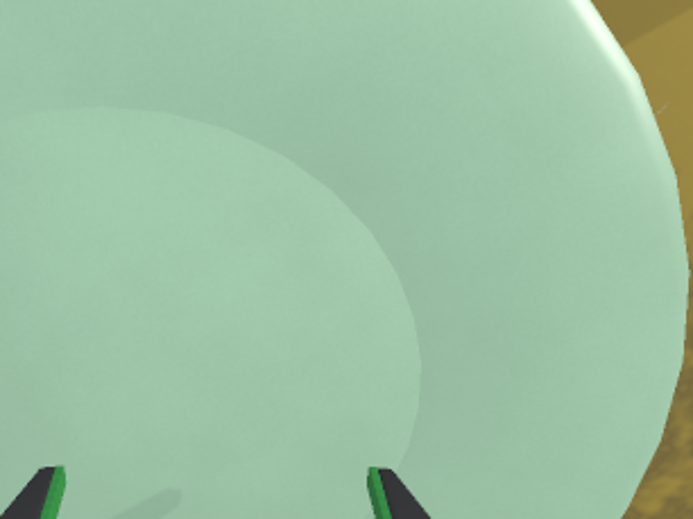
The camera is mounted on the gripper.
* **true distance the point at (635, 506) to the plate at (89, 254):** 15.8 centimeters
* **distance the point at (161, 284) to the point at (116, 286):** 0.9 centimeters
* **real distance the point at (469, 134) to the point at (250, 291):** 5.2 centimeters
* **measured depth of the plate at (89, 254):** 14.6 centimeters
